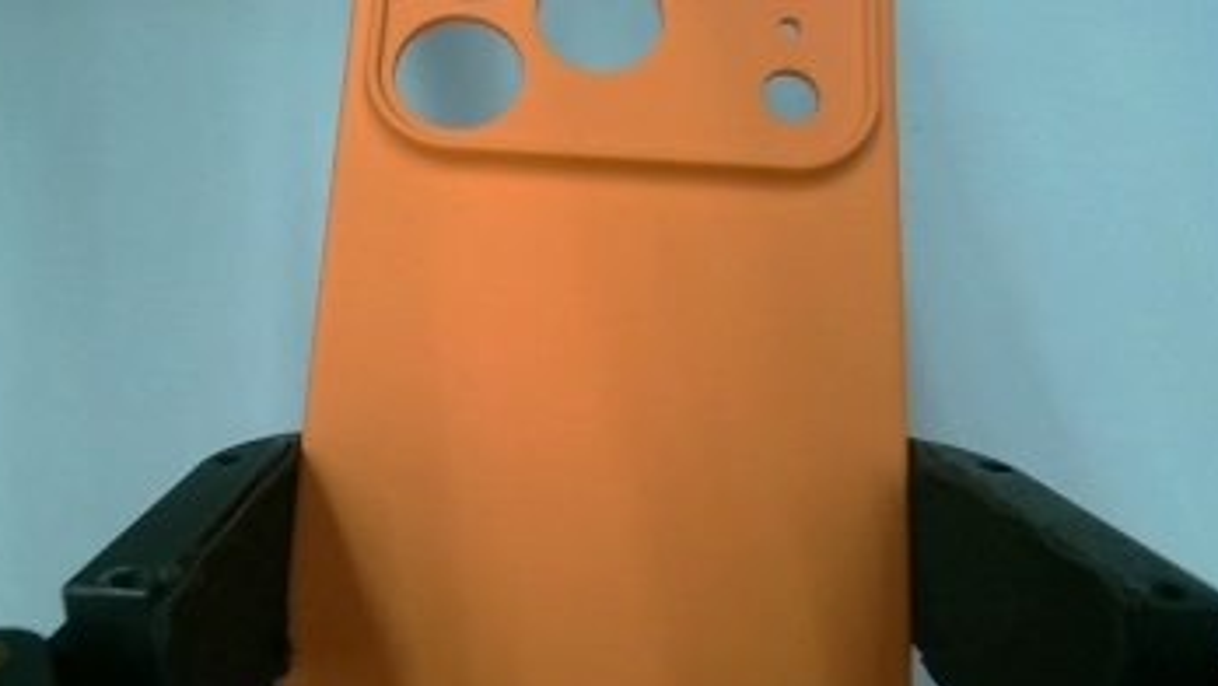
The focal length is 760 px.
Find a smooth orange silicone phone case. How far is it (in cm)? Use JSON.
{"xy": [600, 572], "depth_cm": 7.8}
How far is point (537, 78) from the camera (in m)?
0.09
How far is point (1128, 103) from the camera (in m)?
0.20
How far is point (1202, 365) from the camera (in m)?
0.17
